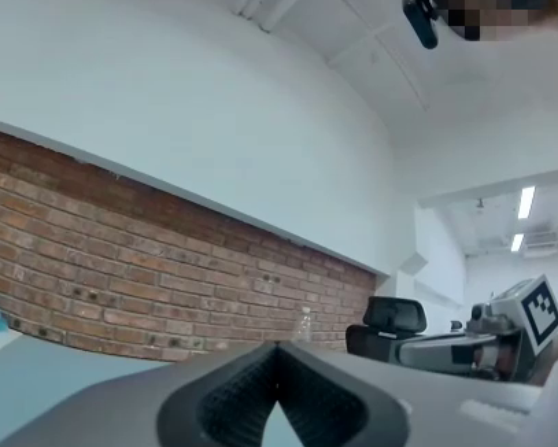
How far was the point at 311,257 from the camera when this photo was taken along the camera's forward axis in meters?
1.19

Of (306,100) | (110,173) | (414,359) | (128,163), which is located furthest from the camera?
(306,100)

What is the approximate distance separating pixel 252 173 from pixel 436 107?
81.18 inches

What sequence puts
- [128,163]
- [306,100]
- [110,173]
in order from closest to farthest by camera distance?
[128,163] → [110,173] → [306,100]

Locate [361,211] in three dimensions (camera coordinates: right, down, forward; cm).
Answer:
(55.7, -8.5, 136.7)

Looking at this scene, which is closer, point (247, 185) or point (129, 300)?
point (129, 300)

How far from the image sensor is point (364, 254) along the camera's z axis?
4.244 ft

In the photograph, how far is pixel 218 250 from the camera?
0.86 m

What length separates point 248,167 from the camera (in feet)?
2.89

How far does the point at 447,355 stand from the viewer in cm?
13.2

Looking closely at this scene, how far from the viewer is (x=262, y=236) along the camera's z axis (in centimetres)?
101.1

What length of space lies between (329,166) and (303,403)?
127.4 centimetres

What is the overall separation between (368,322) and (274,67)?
1541mm

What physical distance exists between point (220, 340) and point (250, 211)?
562mm

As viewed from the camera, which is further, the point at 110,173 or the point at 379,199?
the point at 379,199

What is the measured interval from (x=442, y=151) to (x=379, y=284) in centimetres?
130.5

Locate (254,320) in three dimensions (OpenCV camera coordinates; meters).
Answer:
(-0.115, 0.447, 0.896)

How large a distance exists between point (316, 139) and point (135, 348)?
136.1 centimetres

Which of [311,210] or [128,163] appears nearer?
[128,163]

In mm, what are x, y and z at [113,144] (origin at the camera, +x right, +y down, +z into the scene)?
(-540, -273, 564)

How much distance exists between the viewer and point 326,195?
1.17 metres

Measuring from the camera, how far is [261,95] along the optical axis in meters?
1.01

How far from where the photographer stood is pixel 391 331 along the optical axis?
32.65 inches
